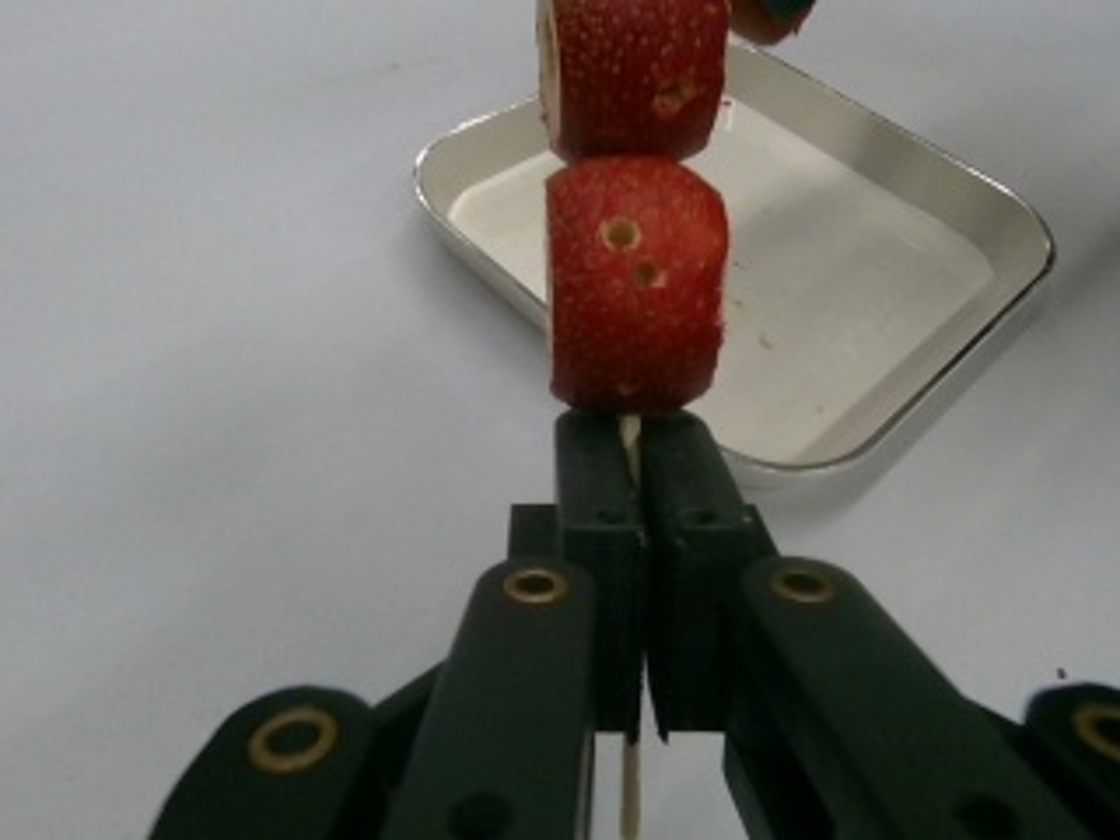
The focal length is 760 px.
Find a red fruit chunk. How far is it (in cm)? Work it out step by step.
Location: (635, 215)
Endpoints: (637, 159), (637, 411)
Apparent size = 411 − 159 = 252 px
Real size ≈ 3.0 cm
Distance from the camera = focal length × real size / apparent size = 760 × 3.0 / 252 = 9.0 cm
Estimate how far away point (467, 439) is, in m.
0.19
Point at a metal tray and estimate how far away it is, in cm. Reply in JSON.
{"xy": [894, 253], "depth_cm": 23.7}
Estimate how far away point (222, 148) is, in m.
0.25
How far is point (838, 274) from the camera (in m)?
0.23
